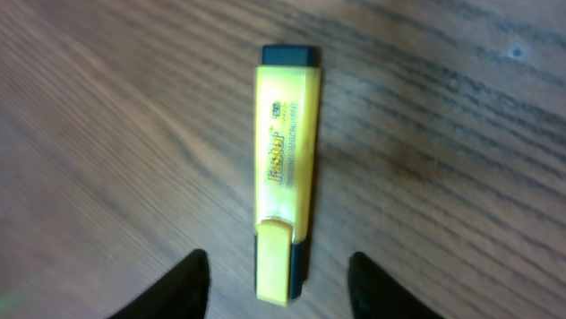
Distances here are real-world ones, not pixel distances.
The distance from point (332, 28) to point (424, 12) is 33 mm.
The distance from point (419, 53) to point (27, 190) is 263 mm.
The distance from point (330, 89) to point (259, 38) is 38 mm.
Of point (27, 190) and point (259, 38), the more remote from the camera is point (27, 190).
